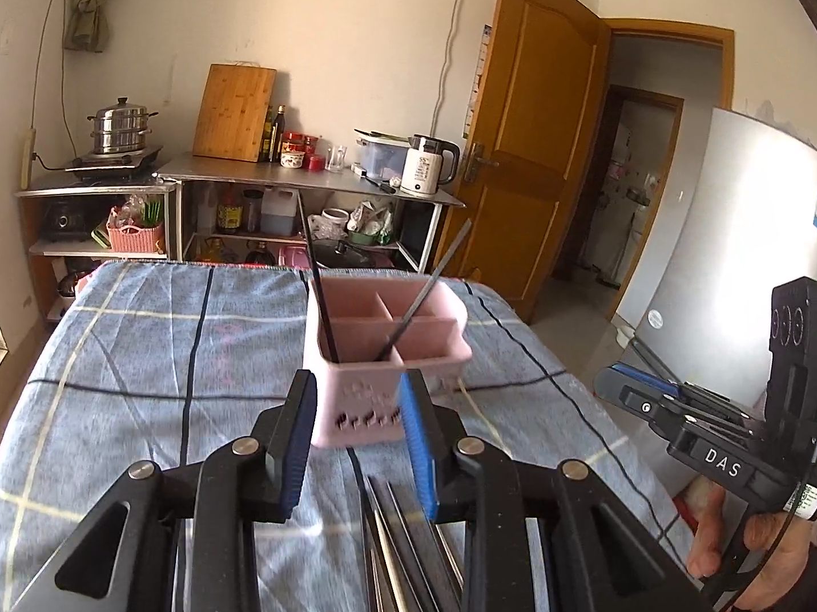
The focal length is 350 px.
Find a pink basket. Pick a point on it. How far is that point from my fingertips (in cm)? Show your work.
Where the fingertips would meet: at (360, 380), depth ≈ 13.1 cm
Pink basket: at (357, 389), depth ≈ 29.5 cm
Ahead = object depth − fingertip depth = 29.5 − 13.1 = 16.4 cm
Right of the fingertips ≈ -0.3 cm
Down from the fingertips ≈ 5.3 cm
Straight-line distance = √(ahead² + right² + down²) = √(16.4² + (-0.3)² + 5.3²) = 17.2 cm
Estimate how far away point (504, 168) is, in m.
1.465
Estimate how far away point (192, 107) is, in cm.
131.5
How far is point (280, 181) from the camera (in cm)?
118.5
